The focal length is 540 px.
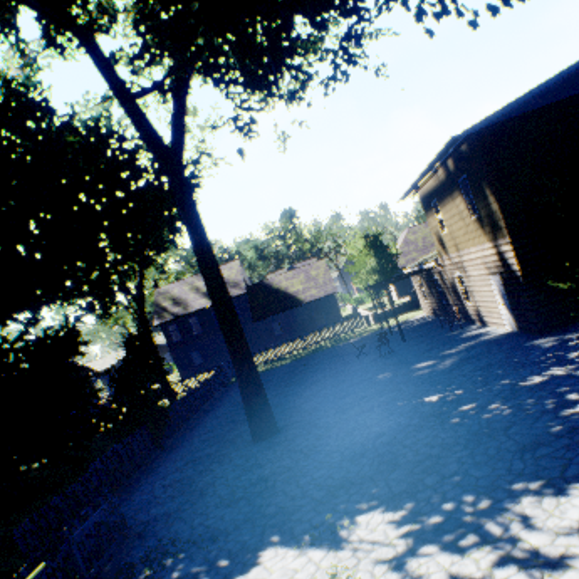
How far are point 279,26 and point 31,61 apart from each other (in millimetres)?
50356

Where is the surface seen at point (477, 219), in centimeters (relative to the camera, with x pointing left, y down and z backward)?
(-700, -253, -1942)

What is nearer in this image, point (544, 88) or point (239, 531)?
point (239, 531)

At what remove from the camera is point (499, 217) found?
1723 cm

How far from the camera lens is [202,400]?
31.3m

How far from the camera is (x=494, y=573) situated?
19.0 feet

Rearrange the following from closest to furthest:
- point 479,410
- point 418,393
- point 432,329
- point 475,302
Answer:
point 479,410
point 418,393
point 475,302
point 432,329

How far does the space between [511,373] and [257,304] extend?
172 feet

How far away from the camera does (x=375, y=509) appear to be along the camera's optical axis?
29.0 ft

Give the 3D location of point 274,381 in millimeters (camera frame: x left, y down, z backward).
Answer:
(724, 5450, -30873)

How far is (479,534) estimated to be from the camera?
6.74 metres

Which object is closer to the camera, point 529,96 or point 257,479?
point 257,479

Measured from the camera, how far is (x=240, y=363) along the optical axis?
17364mm

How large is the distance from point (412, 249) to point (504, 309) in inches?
1791

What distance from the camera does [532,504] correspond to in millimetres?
6939

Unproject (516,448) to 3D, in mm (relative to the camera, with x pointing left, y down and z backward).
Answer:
(-4087, 2880, -8972)

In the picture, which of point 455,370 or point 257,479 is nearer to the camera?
point 257,479

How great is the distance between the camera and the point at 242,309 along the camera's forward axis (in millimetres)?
63795

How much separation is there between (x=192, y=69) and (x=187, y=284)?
193 ft

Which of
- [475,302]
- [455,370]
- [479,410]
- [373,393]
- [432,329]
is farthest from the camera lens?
[432,329]

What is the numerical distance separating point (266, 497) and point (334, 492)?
2.01 metres

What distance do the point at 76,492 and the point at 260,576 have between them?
375 inches

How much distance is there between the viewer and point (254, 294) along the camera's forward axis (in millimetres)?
67189
